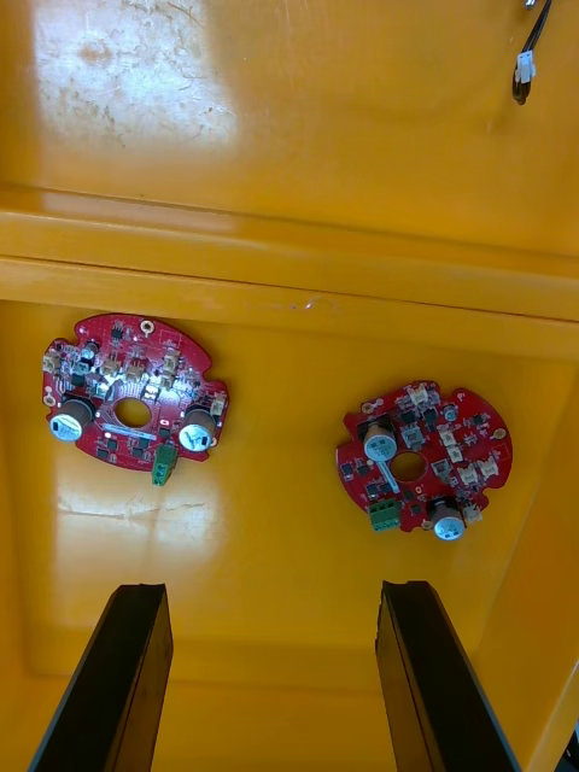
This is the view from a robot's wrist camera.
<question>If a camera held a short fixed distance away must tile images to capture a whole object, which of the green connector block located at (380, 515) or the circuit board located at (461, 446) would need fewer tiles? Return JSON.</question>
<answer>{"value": "the green connector block"}</answer>
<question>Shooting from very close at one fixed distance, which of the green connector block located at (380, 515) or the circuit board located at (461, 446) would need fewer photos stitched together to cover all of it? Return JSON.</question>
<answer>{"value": "the green connector block"}</answer>
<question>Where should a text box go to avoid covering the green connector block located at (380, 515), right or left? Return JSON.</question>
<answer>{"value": "left"}</answer>
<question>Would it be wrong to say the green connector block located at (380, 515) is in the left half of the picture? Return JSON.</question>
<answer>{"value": "yes"}</answer>
